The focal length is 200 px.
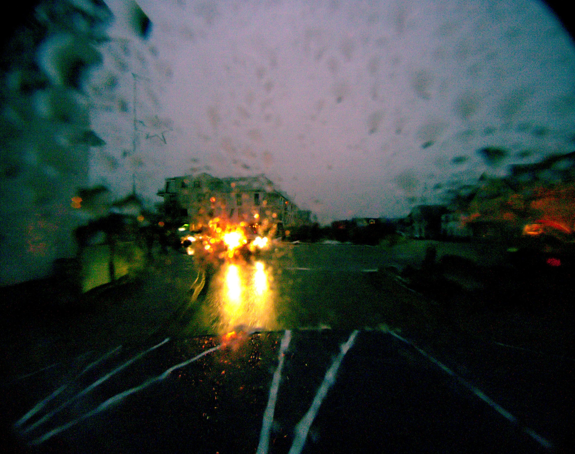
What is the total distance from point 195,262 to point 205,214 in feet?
124

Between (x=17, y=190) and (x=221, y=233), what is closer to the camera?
(x=17, y=190)

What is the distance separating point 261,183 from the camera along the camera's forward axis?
43155 millimetres

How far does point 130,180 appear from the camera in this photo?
29.3 ft

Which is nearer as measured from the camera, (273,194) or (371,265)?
(371,265)

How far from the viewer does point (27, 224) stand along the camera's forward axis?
4.50 metres

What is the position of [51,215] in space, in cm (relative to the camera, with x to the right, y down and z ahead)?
(-581, -34, 496)

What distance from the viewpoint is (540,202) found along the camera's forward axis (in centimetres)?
2595

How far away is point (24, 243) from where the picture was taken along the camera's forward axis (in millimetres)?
4444

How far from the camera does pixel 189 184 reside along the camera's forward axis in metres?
44.3

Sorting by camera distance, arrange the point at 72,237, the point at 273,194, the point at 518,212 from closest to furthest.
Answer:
the point at 72,237 < the point at 518,212 < the point at 273,194

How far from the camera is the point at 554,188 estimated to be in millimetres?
23444

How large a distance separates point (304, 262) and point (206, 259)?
512cm

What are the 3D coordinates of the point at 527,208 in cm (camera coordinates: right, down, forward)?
(3207, -276, 2710)

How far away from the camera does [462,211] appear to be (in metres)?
43.5

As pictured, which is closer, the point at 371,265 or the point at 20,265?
the point at 20,265

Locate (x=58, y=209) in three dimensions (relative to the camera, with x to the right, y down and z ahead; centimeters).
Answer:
(-581, -50, 509)

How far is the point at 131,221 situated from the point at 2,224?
492 centimetres

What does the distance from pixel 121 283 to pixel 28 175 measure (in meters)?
3.07

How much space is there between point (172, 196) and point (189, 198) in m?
4.68

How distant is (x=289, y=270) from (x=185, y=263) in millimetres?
4542

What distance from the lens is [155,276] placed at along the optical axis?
6.47 m

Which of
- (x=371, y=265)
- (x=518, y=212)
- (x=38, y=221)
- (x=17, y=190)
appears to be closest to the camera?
(x=17, y=190)
